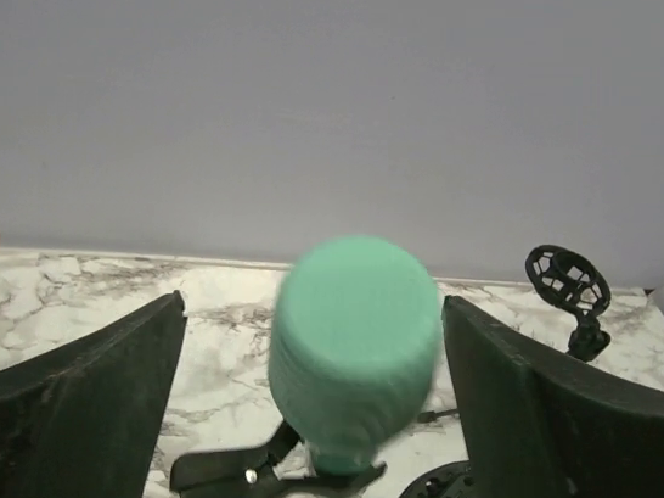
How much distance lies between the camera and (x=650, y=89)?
53.1 cm

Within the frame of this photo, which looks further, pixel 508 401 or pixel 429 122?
pixel 429 122

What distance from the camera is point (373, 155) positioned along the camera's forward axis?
21.82 inches

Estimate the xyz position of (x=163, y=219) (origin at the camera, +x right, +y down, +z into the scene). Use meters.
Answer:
(-0.208, -0.036, 0.587)

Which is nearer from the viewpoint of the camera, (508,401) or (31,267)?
(508,401)

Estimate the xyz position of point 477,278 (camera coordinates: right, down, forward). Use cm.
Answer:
(23.1, 4.6, 75.8)

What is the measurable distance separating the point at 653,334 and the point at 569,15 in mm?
575

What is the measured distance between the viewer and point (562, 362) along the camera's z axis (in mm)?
91

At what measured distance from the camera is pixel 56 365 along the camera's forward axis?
0.09m

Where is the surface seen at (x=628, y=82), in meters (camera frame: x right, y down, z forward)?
(0.327, -0.184, 0.520)

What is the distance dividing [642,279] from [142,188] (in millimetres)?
836

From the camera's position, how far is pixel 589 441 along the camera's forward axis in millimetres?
66

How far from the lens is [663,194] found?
2.201 ft

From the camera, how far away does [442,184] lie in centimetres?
60.4

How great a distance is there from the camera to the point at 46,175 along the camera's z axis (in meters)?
0.52

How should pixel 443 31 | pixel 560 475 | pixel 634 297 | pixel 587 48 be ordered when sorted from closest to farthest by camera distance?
1. pixel 560 475
2. pixel 443 31
3. pixel 587 48
4. pixel 634 297

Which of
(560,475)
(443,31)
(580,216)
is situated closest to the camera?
(560,475)

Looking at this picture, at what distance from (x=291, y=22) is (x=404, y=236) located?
337 millimetres

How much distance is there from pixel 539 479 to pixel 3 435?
8.5 cm

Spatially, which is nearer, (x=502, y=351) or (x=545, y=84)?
(x=502, y=351)

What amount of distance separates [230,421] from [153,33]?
1.271ft

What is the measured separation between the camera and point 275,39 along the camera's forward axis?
437mm

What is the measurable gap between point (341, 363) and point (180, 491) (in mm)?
110
